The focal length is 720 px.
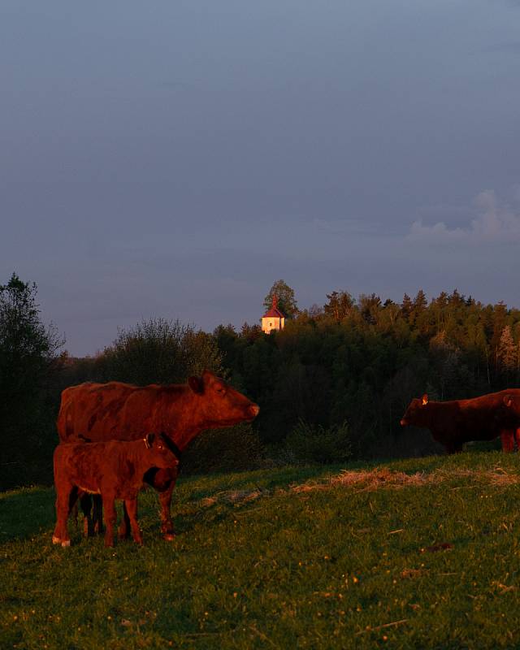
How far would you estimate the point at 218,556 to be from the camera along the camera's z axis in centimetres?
1049

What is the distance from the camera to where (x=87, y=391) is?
48.6ft

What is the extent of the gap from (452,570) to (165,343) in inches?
1611

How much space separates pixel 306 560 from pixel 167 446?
3.34 meters

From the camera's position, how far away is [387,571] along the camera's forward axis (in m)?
8.70

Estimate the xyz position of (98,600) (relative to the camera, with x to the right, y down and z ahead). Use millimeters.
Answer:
(-2047, 3500, 9133)

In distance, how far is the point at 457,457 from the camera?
1950cm

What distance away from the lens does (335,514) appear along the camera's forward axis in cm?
1221

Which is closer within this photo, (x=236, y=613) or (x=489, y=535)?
(x=236, y=613)

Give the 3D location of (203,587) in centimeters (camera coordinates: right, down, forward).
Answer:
(-71, 331, 908)

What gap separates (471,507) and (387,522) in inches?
59.4

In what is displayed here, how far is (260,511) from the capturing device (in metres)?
13.5

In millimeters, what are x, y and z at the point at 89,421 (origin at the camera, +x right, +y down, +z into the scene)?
(-3372, 1907, 14258)

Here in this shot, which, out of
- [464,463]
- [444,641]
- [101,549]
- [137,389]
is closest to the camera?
[444,641]

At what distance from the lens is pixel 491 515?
11.1 m

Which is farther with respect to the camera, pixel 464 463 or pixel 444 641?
pixel 464 463

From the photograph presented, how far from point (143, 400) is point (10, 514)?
757 centimetres

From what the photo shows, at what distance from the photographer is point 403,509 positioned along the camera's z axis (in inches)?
474

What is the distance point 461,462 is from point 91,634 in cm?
1222

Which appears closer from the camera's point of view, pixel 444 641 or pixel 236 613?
pixel 444 641

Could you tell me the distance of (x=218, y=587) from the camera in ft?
29.8

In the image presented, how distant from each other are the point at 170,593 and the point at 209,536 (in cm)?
280

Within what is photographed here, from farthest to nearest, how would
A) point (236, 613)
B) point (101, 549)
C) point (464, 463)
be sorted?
point (464, 463) > point (101, 549) > point (236, 613)
